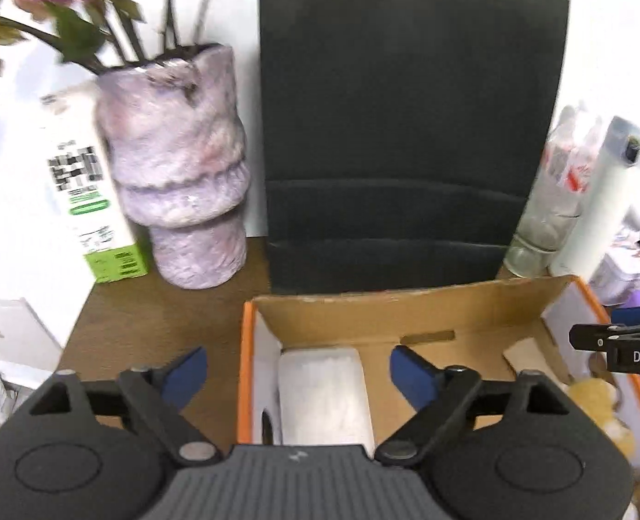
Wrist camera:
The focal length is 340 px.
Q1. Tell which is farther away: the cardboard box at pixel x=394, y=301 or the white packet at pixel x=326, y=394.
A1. The cardboard box.

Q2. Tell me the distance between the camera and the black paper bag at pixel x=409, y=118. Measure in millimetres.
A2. ~250 mm.

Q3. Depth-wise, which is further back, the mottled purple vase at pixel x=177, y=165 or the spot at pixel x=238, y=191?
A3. The spot at pixel x=238, y=191.

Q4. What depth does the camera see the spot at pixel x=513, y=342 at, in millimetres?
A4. ~308 mm.

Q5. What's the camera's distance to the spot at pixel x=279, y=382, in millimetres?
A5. ~242 mm.

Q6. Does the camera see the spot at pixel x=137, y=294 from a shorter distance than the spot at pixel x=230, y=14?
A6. No.

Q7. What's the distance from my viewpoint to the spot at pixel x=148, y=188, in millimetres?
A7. ~262 mm.

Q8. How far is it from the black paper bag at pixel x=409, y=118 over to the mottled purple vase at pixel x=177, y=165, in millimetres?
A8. ~187 mm.

